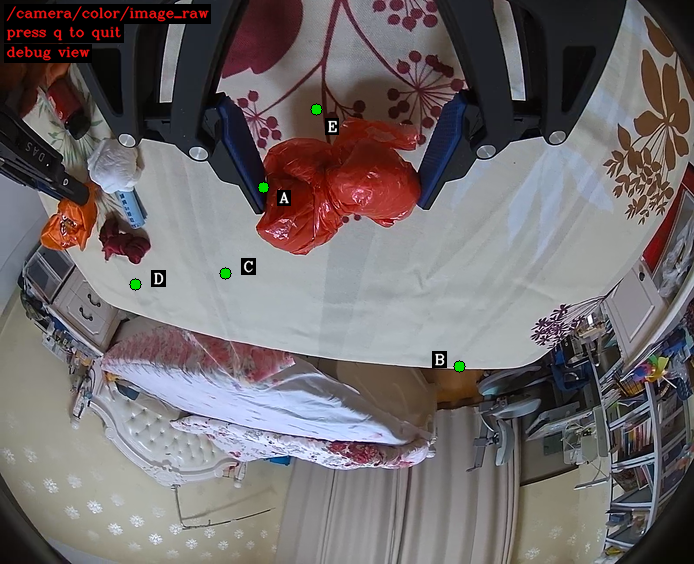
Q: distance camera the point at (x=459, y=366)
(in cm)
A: About 33.6 cm.
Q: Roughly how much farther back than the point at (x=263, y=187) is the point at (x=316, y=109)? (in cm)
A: About 2.6 cm.
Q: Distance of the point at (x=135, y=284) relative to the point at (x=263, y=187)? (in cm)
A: About 31.6 cm.
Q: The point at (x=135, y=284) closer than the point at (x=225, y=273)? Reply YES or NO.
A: NO.
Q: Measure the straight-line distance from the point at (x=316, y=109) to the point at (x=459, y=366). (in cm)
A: About 35.4 cm.
